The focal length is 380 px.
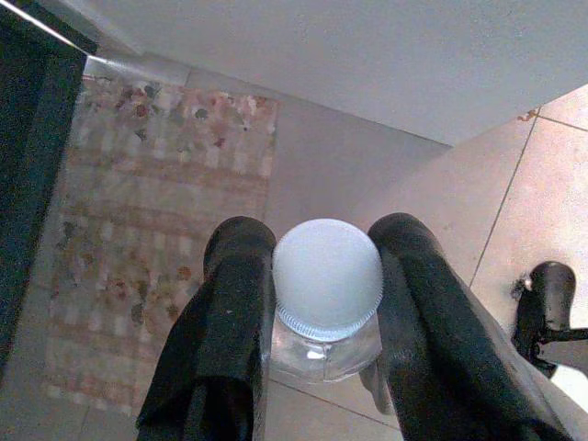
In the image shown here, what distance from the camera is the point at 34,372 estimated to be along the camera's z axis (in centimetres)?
75.8

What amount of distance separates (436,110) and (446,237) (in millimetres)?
256

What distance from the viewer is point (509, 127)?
62.3cm

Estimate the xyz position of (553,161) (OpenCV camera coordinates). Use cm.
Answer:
(42.0, -9.9, 62.1)

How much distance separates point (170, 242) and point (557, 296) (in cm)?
67.1

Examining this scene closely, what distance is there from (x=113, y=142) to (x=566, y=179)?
79.6 centimetres

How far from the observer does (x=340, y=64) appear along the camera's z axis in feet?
1.356

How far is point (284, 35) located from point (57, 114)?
1.678 feet

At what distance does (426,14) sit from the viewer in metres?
0.260

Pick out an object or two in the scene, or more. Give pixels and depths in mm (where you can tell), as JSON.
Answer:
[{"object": "clear bottle", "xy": [322, 344]}, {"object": "pale white cap", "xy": [329, 277], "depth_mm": 86}, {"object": "patterned rug", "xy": [146, 240], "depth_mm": 707}]

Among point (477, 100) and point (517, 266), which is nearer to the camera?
point (477, 100)

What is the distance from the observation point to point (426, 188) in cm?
64.2

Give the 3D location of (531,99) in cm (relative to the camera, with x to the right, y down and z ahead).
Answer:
(21.6, -11.3, 34.9)

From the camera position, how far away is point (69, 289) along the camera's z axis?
0.731m

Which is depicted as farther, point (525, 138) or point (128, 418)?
point (128, 418)

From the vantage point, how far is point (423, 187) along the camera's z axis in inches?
25.30

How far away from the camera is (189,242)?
0.698 m

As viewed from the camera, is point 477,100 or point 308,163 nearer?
point 477,100
